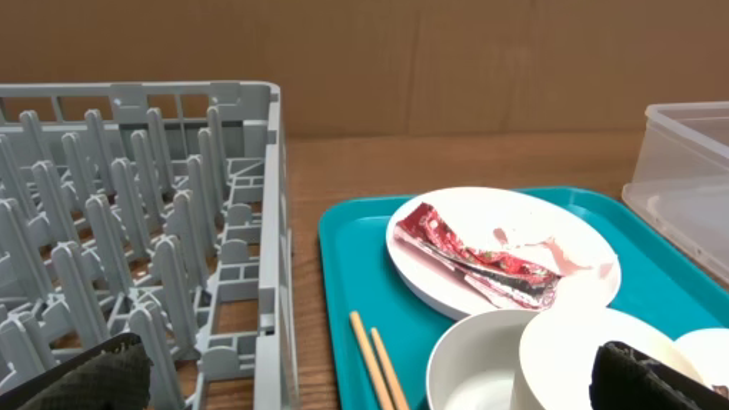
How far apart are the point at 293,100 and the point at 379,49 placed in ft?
0.408

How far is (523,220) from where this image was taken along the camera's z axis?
43.1 centimetres

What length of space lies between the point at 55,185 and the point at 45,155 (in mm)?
99

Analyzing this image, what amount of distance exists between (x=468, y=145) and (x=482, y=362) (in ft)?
1.258

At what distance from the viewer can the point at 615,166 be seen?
572mm

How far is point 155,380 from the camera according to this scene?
228 mm

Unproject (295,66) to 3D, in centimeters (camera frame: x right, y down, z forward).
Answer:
(-8.4, -16.9, 56.2)

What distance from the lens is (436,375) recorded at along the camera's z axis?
0.815 ft

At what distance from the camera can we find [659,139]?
42.4 cm

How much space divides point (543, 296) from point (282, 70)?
39.7 centimetres

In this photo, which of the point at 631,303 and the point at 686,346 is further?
the point at 631,303

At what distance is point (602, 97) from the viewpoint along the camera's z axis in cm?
64.4

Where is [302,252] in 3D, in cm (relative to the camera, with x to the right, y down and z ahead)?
(-5.4, 4.1, 40.5)

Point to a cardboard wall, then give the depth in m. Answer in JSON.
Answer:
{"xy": [488, 23], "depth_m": 0.565}

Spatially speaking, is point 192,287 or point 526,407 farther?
point 192,287

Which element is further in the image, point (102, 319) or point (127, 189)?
point (127, 189)

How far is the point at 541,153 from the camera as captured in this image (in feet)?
1.962

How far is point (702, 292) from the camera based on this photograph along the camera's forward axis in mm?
358
